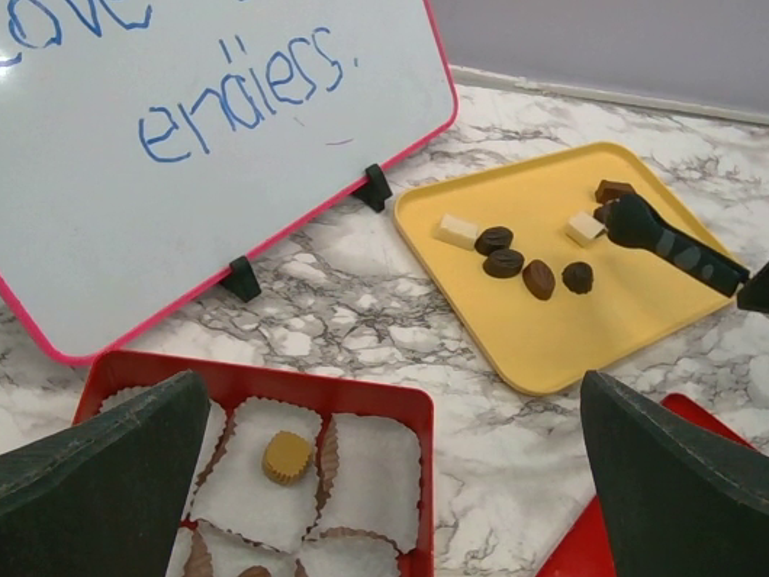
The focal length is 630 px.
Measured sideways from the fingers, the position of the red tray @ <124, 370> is seventeen centimetres to the left.
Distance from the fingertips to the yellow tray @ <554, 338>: thirty-nine centimetres.
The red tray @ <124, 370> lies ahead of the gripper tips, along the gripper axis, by thirteen centimetres.
